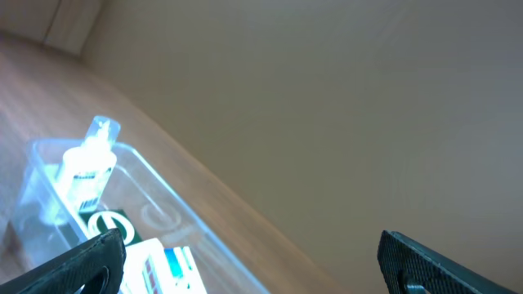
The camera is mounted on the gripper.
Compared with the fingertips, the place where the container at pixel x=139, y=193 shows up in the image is higher.
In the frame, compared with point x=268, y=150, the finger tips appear lower.
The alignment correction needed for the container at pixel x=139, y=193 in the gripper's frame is 16.6 centimeters to the left and 13.8 centimeters down.
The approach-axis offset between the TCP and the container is 23.0 centimeters.
